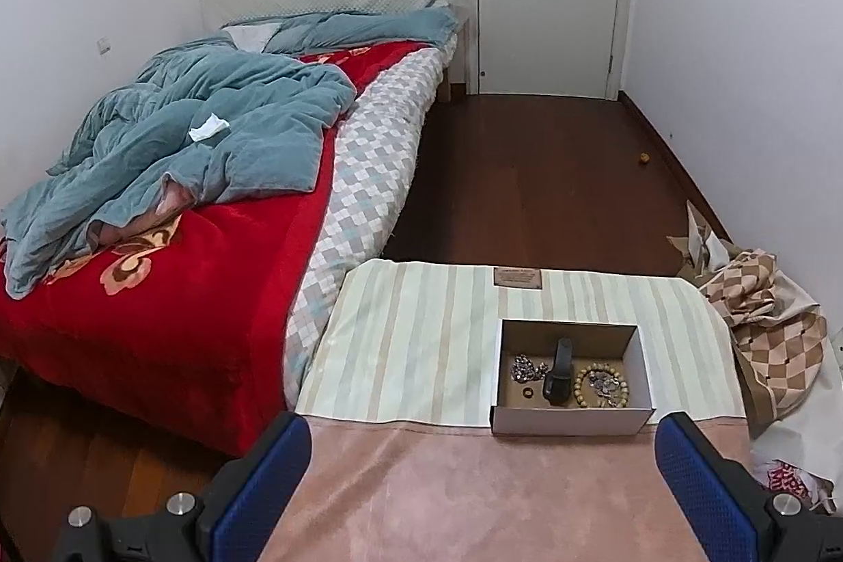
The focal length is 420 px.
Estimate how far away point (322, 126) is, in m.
0.857
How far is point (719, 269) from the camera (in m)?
1.033
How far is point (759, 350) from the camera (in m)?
0.849
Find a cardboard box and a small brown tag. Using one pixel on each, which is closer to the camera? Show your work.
Cardboard box: pixel (615, 344), depth ~ 53.1 cm
Small brown tag: pixel (505, 276), depth ~ 65.9 cm
Depths: 53.1 < 65.9
Answer: cardboard box
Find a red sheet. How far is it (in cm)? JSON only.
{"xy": [163, 325], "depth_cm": 52.2}
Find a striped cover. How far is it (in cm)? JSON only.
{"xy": [406, 347], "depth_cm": 56.6}
